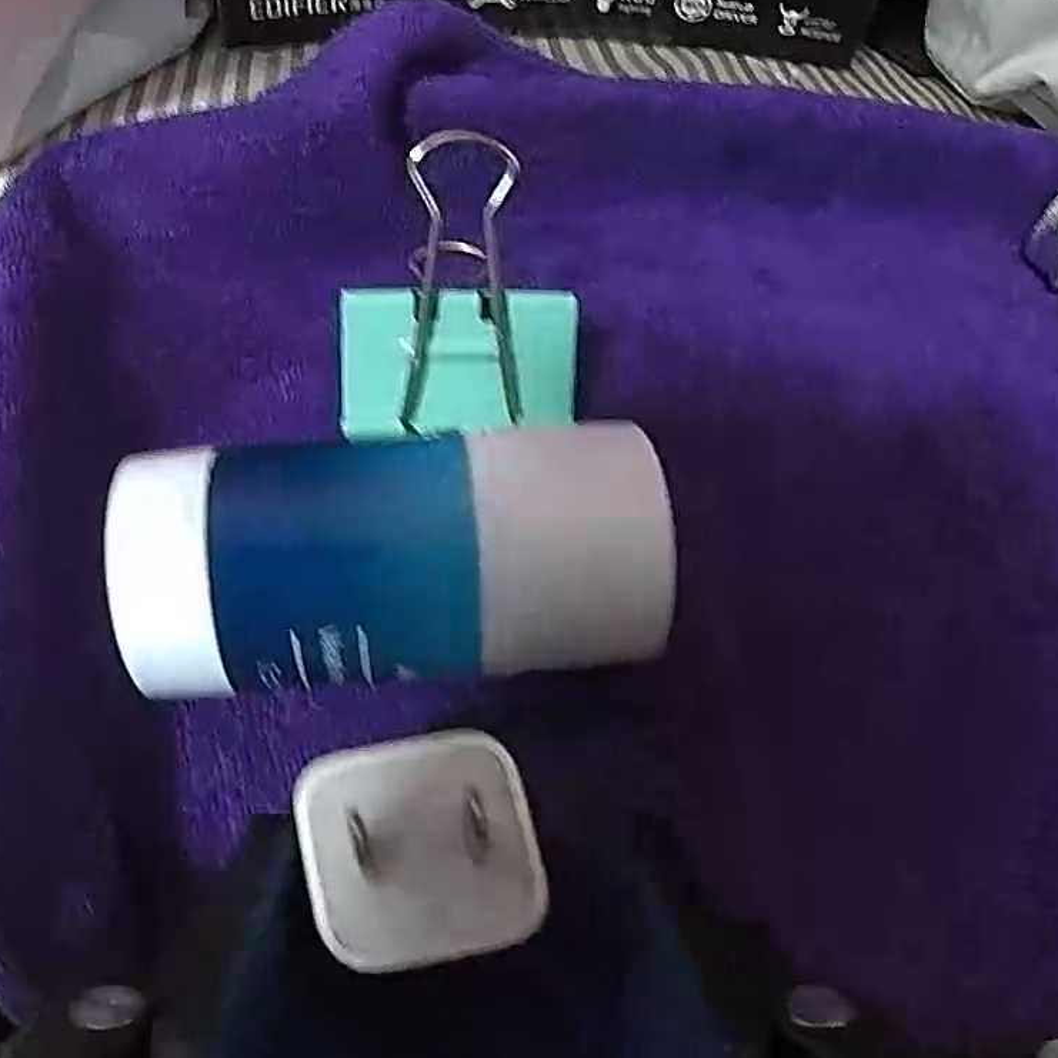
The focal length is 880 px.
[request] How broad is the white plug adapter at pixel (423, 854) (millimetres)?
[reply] 28 millimetres
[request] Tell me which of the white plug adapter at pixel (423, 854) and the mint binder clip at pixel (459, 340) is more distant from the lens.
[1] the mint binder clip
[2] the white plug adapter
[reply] [1]
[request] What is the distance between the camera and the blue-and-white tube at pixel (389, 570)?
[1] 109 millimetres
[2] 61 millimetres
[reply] [1]
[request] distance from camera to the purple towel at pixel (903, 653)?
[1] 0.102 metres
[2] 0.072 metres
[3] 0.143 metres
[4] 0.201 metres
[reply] [3]
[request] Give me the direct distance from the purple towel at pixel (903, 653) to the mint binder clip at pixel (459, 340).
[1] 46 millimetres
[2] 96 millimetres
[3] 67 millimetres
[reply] [2]
